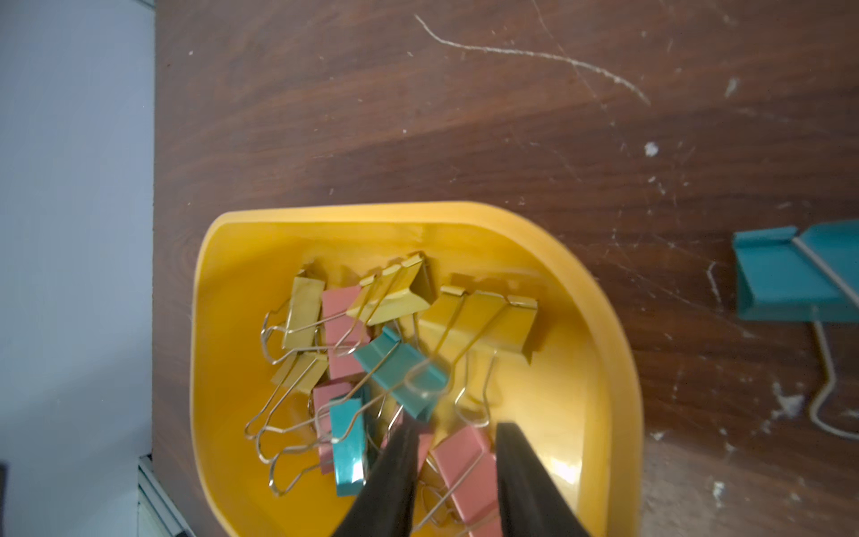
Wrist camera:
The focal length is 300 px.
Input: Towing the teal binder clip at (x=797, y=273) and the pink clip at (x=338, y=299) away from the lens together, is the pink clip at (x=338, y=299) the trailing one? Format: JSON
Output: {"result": "no"}
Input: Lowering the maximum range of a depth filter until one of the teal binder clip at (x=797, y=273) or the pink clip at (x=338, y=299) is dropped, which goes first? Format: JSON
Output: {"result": "the pink clip"}
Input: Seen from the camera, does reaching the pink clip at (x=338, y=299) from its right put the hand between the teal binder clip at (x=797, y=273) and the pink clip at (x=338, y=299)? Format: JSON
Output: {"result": "yes"}
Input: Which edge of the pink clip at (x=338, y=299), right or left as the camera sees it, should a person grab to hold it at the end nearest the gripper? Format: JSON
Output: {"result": "right"}
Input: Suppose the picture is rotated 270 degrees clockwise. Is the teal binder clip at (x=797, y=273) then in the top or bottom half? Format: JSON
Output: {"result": "top"}
